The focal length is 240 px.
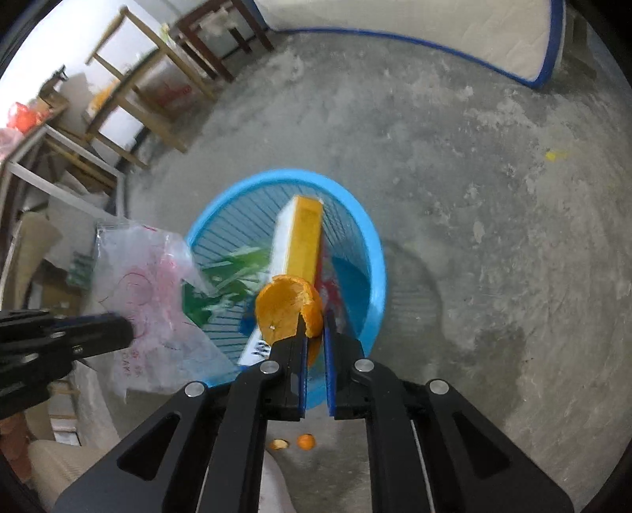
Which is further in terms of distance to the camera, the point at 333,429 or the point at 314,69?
the point at 314,69

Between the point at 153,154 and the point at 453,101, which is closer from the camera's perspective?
the point at 453,101

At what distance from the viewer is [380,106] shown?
500 millimetres

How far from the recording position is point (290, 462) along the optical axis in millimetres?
348

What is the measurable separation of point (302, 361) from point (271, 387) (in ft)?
0.055

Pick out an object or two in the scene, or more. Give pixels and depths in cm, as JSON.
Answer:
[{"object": "blue basket", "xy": [375, 253], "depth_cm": 18.2}, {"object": "orange peel", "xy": [286, 311], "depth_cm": 12.7}]

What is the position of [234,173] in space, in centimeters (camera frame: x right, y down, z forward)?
(-21.7, -24.3, 61.6)

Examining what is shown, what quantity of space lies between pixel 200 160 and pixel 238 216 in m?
0.588

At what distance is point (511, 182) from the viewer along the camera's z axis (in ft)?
1.103

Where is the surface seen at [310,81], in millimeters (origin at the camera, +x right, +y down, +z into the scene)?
(-11, -588, 637)

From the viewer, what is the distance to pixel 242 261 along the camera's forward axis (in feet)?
0.904

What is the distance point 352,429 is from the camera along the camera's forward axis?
33.5 centimetres

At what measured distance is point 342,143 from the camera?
0.506 m

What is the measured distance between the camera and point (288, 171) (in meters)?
0.242

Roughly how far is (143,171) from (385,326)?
1276 mm

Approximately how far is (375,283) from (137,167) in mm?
1446

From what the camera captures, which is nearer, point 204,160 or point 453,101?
point 453,101

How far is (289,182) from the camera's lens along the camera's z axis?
248mm
